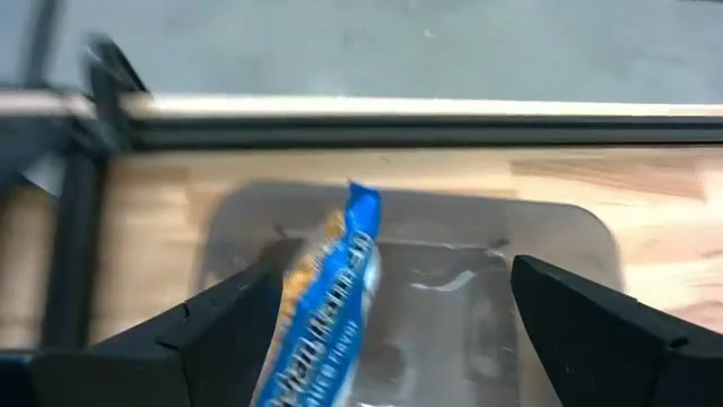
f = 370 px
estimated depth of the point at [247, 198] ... 24.0 centimetres.
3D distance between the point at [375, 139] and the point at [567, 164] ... 15.7 centimetres.
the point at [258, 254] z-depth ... 23.1 centimetres.
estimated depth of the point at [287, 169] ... 24.9 centimetres.
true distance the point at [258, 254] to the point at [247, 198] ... 3.8 centimetres.
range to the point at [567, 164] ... 28.7 centimetres.
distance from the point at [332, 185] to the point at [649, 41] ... 151.6 centimetres.
